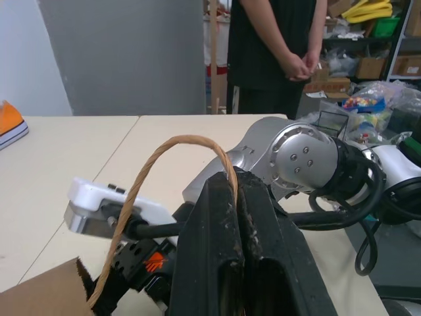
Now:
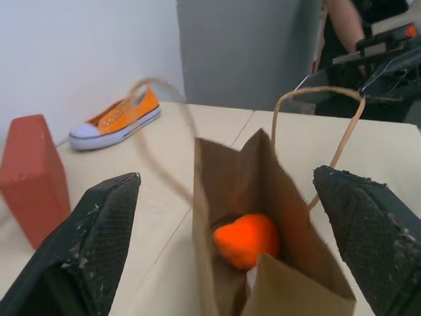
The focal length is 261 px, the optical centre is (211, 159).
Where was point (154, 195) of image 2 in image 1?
[2, 234]
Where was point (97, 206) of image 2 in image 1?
on the gripper
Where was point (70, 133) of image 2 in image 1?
out of view
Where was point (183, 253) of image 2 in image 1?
hidden
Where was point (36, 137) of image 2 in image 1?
out of view
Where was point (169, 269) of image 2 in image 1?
out of view
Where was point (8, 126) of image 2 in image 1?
out of view
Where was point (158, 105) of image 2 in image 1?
[22, 122]
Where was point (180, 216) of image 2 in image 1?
[34, 255]
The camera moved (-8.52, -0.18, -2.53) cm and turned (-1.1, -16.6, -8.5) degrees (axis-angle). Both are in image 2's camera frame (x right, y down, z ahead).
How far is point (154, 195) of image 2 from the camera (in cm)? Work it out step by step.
Same point in image 1: (2, 234)
Lens distortion: too large to triangulate
Depth by eye: about 43.6 cm
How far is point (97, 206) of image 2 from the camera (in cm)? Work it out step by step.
Same point in image 1: it moves with the camera, so can't triangulate
Depth by eye: about 6.9 cm
